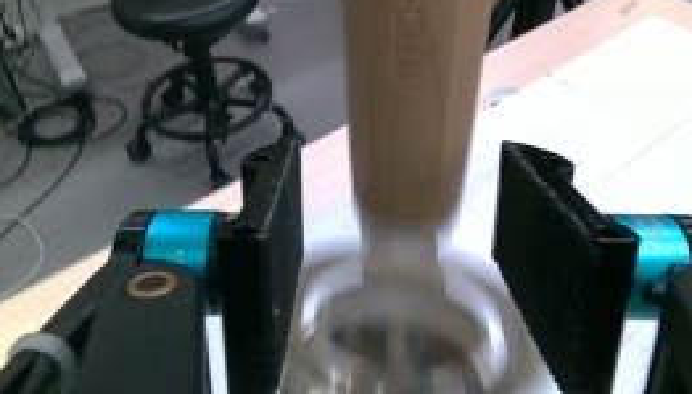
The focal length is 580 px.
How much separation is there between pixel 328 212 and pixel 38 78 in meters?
1.474

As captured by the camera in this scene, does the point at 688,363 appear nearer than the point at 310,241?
Yes

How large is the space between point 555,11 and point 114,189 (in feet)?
4.109

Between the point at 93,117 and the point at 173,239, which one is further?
the point at 93,117

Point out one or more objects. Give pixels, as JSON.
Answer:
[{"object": "handle", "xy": [415, 43]}]

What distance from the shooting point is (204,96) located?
1327 millimetres

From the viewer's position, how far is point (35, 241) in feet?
4.217

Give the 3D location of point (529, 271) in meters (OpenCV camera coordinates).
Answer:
(0.030, 0.012, 0.096)

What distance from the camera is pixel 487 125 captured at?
54.6 centimetres

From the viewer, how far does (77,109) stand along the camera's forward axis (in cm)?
154.6

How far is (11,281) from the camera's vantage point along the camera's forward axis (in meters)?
1.221

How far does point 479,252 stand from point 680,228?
373 mm

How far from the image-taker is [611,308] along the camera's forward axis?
3.03 inches

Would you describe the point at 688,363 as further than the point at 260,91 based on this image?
No

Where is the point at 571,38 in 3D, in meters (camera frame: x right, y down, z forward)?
(0.265, -0.186, 0.661)

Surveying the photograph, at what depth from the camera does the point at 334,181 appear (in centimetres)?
50.3

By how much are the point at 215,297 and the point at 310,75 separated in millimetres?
1592

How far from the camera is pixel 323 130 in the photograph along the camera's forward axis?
58.06 inches
